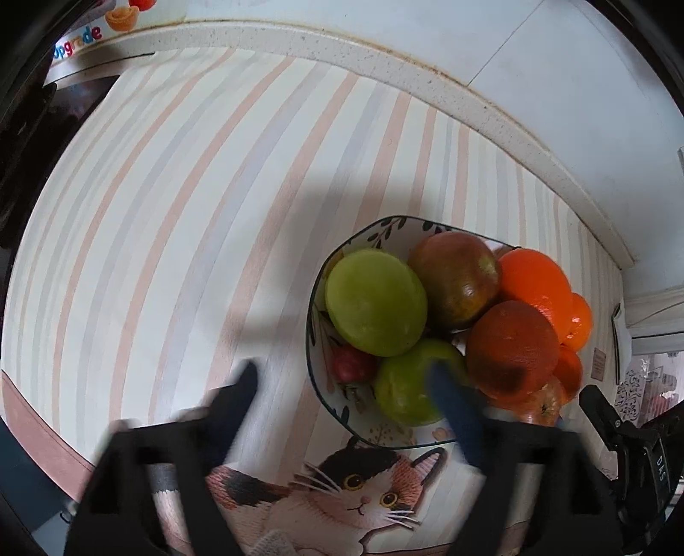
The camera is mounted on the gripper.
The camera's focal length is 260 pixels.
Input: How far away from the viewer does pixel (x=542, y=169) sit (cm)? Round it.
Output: 26 cm.
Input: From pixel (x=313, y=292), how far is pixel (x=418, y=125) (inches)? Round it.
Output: 9 in.
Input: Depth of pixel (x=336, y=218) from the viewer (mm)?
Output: 193 mm.
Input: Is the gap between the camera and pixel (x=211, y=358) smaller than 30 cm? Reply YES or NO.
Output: YES.
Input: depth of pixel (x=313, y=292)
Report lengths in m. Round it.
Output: 0.15 m.
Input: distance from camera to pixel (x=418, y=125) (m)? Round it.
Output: 0.23 m.
